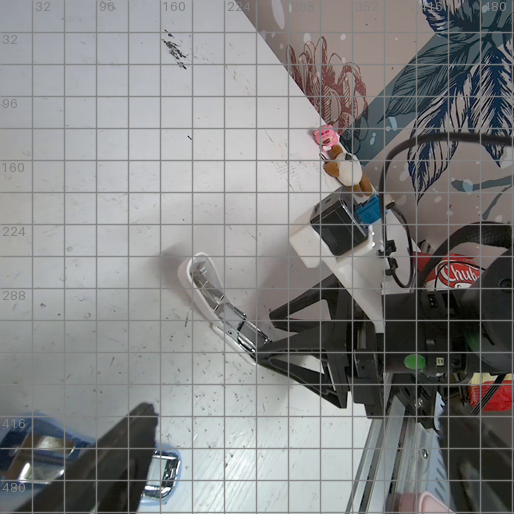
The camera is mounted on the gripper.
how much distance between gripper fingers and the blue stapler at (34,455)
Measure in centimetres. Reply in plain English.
The separation between the fingertips and the blue stapler at (34,455) measures 12.8 centimeters.
